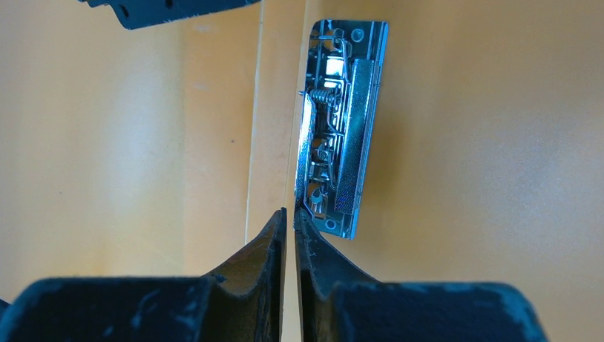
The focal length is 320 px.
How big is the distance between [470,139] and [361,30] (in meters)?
0.062

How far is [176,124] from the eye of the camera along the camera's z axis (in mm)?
182

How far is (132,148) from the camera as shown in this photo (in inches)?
7.84

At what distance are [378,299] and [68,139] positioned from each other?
0.256 meters

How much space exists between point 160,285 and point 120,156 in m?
0.201

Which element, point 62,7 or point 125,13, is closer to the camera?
point 125,13

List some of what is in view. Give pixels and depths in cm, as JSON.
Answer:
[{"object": "metal clip", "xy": [344, 125], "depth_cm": 14.0}]

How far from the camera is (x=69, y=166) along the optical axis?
226 mm

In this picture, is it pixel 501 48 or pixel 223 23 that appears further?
pixel 223 23

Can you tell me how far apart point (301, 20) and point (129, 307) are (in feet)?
0.455

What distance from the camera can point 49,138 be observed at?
22.7cm

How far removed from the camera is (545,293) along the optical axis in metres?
0.132

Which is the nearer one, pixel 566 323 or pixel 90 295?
pixel 90 295

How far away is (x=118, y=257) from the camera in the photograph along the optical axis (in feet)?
0.755

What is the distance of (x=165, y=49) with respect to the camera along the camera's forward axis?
173mm

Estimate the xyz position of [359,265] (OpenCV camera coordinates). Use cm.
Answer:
(2.9, 4.7, 16.1)

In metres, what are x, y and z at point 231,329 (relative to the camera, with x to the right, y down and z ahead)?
(-0.010, 0.023, 0.047)

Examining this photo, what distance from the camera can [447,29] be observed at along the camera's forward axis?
0.404ft
